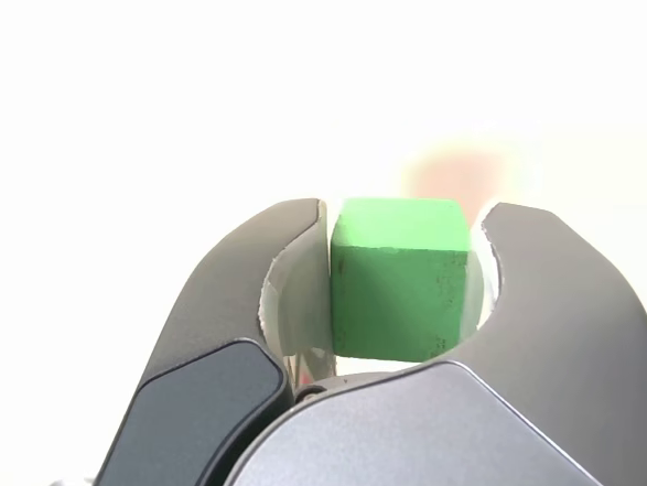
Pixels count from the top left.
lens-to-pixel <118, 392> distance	346 mm
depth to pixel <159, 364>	73 mm
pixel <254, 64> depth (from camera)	220 mm
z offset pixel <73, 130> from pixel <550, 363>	187 mm
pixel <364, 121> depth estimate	226 mm
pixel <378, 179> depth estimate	240 mm
